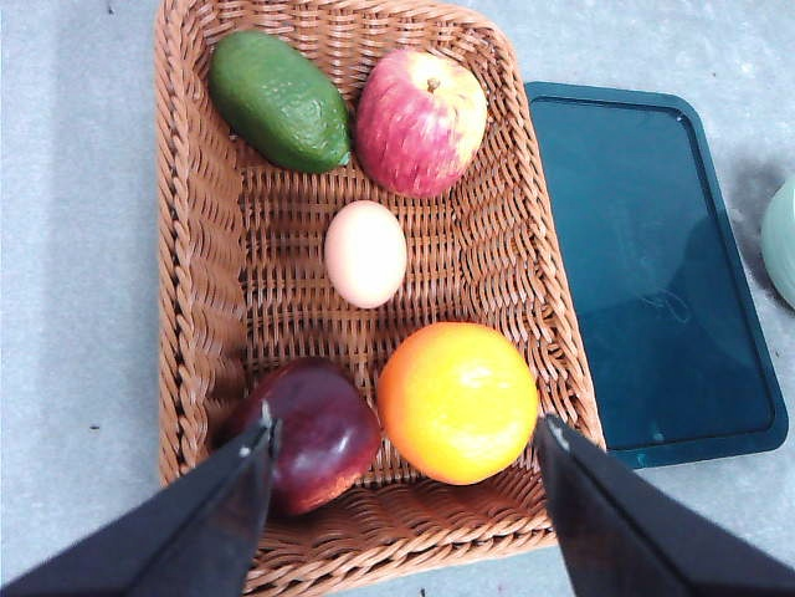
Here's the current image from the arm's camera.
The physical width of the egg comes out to 0.043 metres.
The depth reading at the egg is 0.288 metres.
